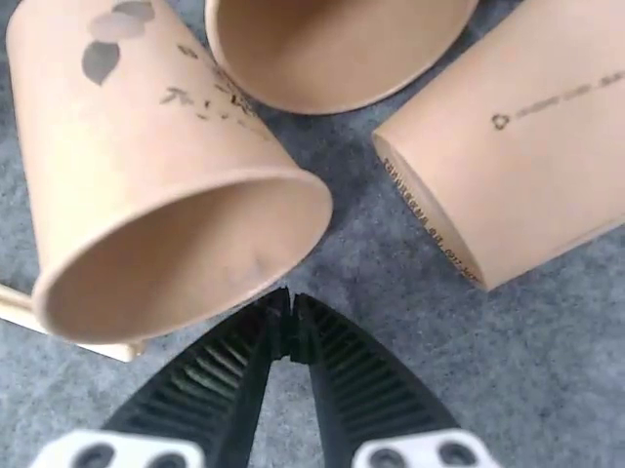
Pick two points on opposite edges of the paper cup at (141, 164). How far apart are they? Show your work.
True span: about 5.7 cm
Endpoints: (27, 176), (284, 150)
Span in pixels = sqrt((284 - 27)^2 + (176 - 150)^2) = 258 px
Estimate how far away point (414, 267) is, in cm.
14.6
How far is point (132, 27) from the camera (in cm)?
10.9
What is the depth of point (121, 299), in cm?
12.5
